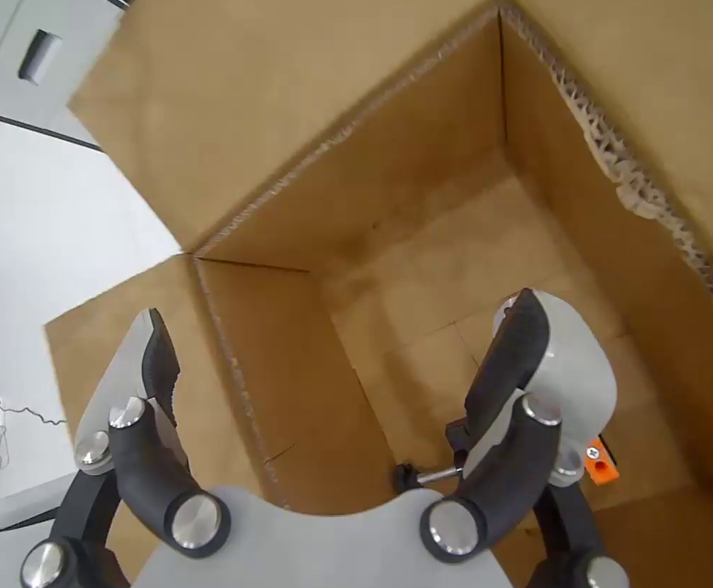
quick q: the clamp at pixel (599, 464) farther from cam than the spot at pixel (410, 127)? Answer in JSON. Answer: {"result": true}
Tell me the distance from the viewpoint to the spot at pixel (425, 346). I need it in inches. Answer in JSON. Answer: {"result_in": 13}
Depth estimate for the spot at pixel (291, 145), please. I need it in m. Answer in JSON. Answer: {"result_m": 0.19}
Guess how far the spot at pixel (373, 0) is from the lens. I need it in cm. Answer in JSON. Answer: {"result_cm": 16}
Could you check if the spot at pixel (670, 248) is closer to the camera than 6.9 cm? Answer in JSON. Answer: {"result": false}
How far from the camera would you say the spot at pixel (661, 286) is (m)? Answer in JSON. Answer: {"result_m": 0.17}
